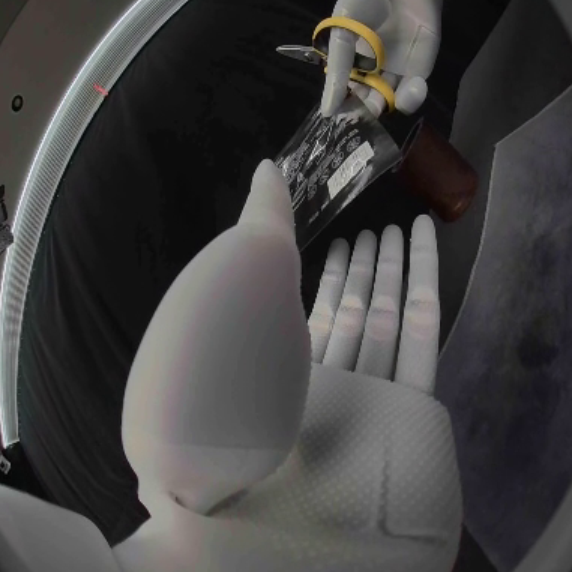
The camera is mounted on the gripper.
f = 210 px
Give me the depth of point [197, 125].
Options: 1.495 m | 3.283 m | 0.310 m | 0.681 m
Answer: 0.681 m
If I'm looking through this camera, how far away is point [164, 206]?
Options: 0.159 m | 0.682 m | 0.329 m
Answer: 0.682 m
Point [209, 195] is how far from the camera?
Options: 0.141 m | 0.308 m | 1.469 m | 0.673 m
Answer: 0.673 m
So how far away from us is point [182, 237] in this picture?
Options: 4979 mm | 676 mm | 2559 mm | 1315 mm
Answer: 676 mm
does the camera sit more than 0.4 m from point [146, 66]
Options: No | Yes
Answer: Yes
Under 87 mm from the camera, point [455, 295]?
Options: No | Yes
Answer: No
